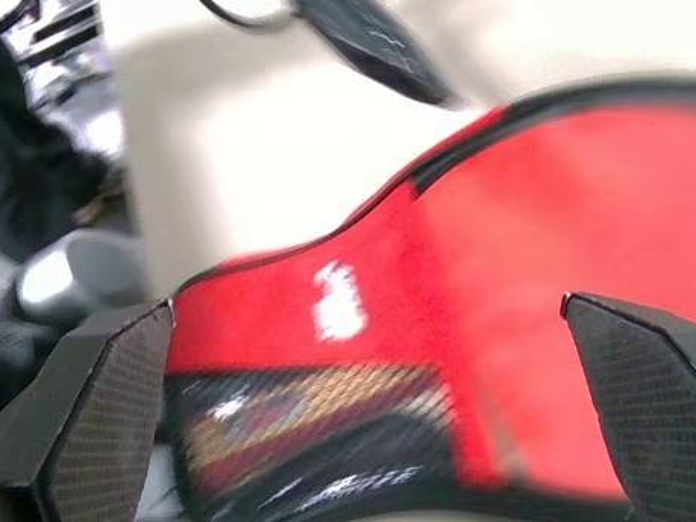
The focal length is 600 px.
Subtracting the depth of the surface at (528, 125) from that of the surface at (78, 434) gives -7.2 inches.
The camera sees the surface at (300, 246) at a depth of 9.8 inches.
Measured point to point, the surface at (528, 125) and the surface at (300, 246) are 4.1 inches apart.
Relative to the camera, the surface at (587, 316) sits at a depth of 4.0 inches.
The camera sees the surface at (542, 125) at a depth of 9.7 inches.
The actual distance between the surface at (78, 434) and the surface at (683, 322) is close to 3.1 inches.
